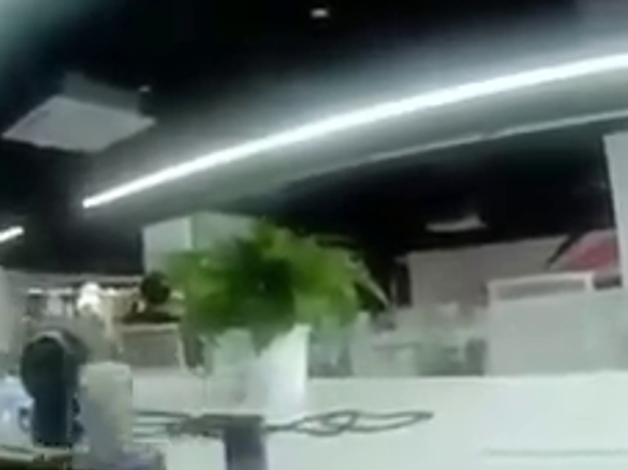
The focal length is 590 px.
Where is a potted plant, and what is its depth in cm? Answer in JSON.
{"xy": [264, 286], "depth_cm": 95.3}
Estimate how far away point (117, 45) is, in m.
3.208
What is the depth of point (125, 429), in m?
0.195
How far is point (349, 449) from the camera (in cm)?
60.3
